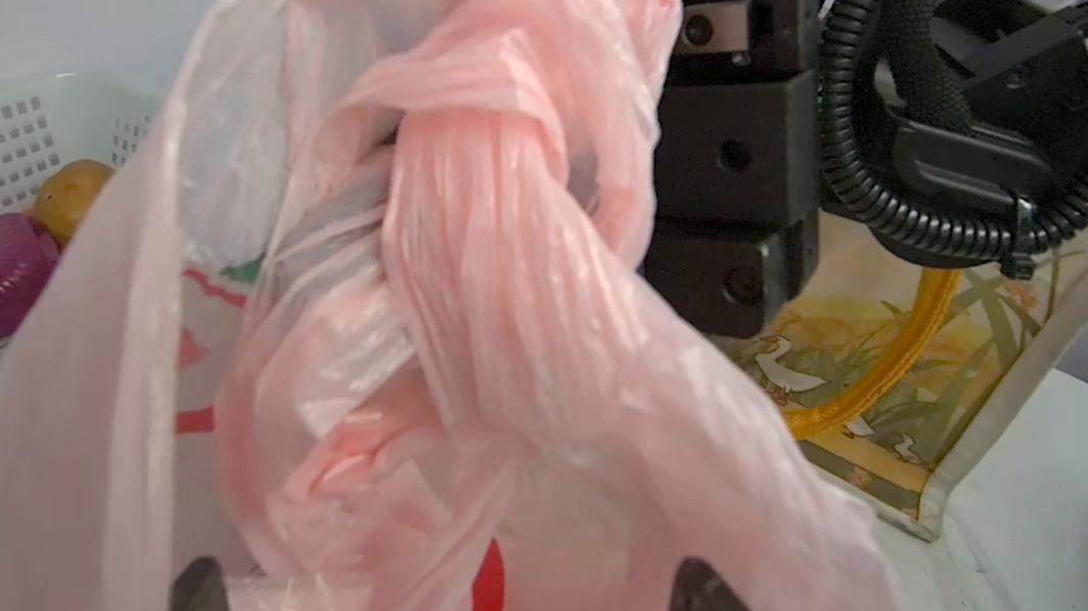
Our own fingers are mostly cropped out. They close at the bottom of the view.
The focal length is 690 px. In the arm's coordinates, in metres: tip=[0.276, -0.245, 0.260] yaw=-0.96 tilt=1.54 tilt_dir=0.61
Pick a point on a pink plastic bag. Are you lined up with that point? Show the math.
Pink plastic bag: pixel (403, 138)
Where the gripper would land if lowered straight down: below the image
Gap right in the image ≈ -0.012 m
Gap up in the image ≈ 0.025 m
Image right, in the arm's axes = (cos(yaw), sin(yaw)) = (cos(-0.96), sin(-0.96)) = (0.574, -0.819)
Image up, in the arm's axes = (-sin(yaw), cos(yaw)) = (0.819, 0.574)
Move = gap right × image right + gap up × image up = -0.012 × (0.574, -0.819) + 0.025 × (0.819, 0.574) = (0.014, 0.024) m
Goal = tip + move = (0.276, -0.245) + (0.014, 0.024) = (0.290, -0.221) m
Distance to move = √(0.014² + 0.024²) = 0.028 m
Lined up (within 0.02 m)? 0.028 ≥ 0.02, so no
